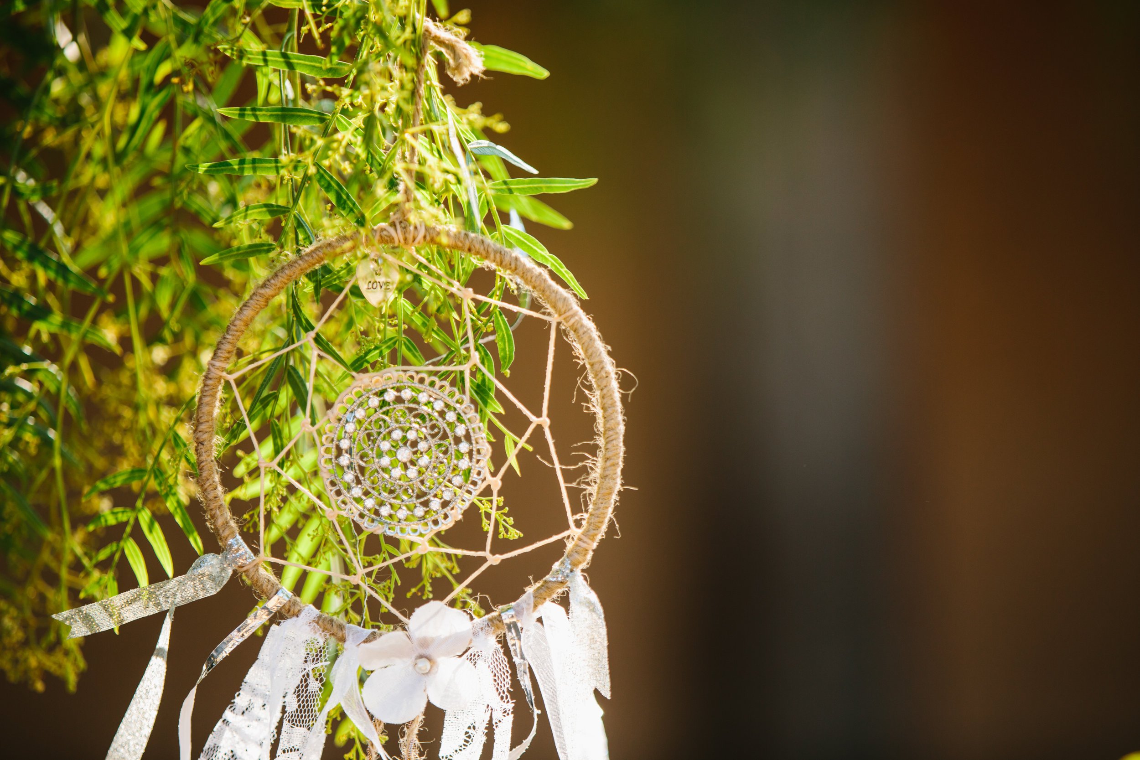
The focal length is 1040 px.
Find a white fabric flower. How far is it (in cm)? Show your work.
Pixel: (420, 665)
Opposite edges: (368, 710), (470, 622)
Apparent span = √((470 − 368)² + (710 − 622)²) = 135 px
Real span ≈ 6.1 cm
Distance from the camera = focal length × real span / apparent span = 1040 × 6.1 / 135 = 47.0 cm
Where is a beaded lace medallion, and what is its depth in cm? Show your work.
Pixel: (402, 453)
Opposite edges: (325, 423), (481, 484)
Apparent span = √((481 − 325)² + (484 − 423)²) = 168 px
Real span ≈ 7.9 cm
Distance from the camera = focal length × real span / apparent span = 1040 × 7.9 / 168 = 48.9 cm
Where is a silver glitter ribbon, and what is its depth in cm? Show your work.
Pixel: (158, 592)
Opposite edges: (67, 636), (252, 556)
Apparent span = √((252 − 67)² + (636 − 556)²) = 202 px
Real span ≈ 9.4 cm
Distance from the camera = focal length × real span / apparent span = 1040 × 9.4 / 202 = 48.4 cm
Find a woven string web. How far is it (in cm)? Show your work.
Pixel: (327, 421)
Opposite edges: (324, 610), (457, 254)
Apparent span = √((457 − 324)² + (610 − 254)²) = 380 px
Real span ≈ 19.0 cm
Distance from the camera = focal length × real span / apparent span = 1040 × 19.0 / 380 = 52.0 cm
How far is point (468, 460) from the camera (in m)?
0.492
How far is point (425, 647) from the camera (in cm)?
47.8
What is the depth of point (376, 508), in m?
0.491
